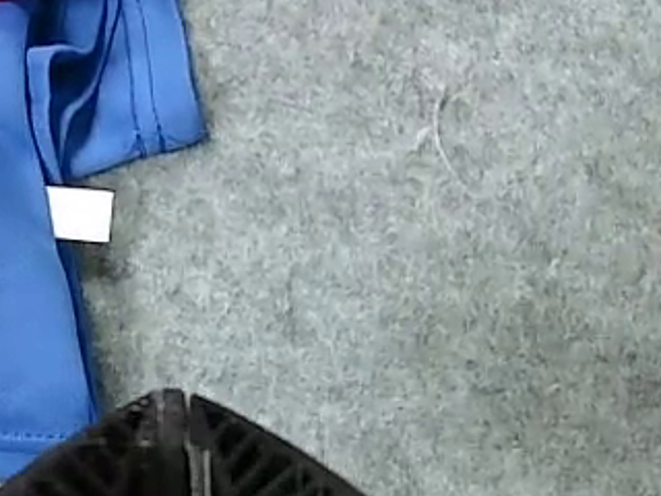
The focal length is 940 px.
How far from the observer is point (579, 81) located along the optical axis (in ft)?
0.930

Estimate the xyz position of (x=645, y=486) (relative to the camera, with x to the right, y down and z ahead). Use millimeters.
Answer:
(83, 64, 262)

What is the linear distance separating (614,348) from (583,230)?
3.4 centimetres

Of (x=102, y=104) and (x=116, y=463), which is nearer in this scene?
(x=116, y=463)

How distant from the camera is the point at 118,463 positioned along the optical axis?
0.371 feet

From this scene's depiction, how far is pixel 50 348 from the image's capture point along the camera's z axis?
22.6 centimetres

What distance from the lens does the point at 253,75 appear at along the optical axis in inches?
10.78

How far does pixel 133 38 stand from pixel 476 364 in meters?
0.133

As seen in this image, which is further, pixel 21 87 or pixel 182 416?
pixel 21 87

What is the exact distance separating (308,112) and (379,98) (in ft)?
0.068

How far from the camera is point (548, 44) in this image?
0.934 feet

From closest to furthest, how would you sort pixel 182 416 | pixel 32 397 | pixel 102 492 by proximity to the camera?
pixel 102 492 < pixel 182 416 < pixel 32 397

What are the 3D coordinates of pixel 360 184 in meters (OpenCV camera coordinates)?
(0.008, -0.018, 0.270)

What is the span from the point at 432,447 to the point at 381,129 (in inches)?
3.56

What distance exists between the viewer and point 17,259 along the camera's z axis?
0.744 feet

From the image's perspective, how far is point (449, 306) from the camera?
0.266 m

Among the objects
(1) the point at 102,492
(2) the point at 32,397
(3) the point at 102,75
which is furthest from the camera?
(3) the point at 102,75

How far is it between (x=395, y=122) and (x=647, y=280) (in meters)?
0.082

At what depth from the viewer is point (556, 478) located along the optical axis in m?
0.260

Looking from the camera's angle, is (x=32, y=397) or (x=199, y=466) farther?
(x=32, y=397)

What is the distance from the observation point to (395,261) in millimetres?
267

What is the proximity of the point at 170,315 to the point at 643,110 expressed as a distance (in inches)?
5.81

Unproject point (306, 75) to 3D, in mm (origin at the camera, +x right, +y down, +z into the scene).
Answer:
(-7, -50, 275)
